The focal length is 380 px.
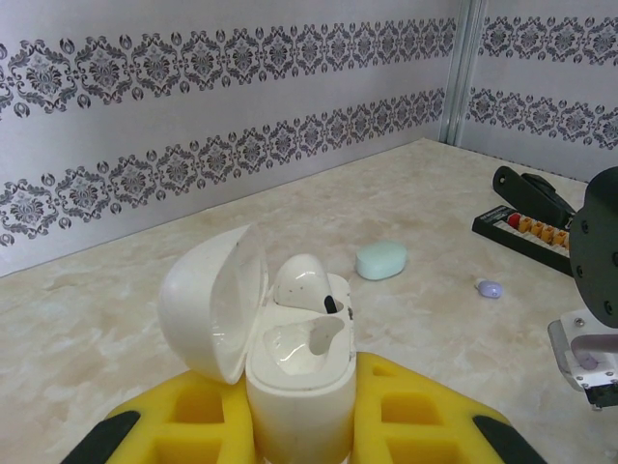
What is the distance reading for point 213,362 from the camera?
6.4cm

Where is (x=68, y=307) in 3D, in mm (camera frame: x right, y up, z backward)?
(-242, -75, -388)

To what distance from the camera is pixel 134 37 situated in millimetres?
427

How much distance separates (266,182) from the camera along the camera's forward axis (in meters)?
0.624

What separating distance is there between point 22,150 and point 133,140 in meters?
0.116

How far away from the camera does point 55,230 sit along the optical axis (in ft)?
1.485

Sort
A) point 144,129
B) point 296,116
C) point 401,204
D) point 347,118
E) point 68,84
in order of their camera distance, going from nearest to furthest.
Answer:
1. point 68,84
2. point 144,129
3. point 401,204
4. point 296,116
5. point 347,118

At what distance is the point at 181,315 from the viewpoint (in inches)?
2.56

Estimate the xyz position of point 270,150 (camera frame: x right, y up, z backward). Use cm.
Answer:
(-5.1, 13.5, -60.6)

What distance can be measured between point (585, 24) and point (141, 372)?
2.740 ft

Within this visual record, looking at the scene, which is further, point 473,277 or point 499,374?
point 473,277

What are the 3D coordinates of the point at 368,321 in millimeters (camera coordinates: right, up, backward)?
(63, -83, -365)

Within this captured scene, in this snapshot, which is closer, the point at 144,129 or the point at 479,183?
the point at 144,129

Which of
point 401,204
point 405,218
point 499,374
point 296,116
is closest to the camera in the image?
point 499,374

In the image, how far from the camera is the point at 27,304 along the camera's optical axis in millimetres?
393

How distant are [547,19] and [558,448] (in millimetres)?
723

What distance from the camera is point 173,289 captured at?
6.8cm

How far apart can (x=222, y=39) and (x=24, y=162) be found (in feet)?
0.911

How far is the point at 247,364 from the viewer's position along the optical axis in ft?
0.224

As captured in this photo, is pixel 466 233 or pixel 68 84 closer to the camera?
pixel 68 84

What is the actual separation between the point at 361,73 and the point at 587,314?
1.788ft

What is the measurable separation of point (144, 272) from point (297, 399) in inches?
16.53

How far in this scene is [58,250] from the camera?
0.464 m
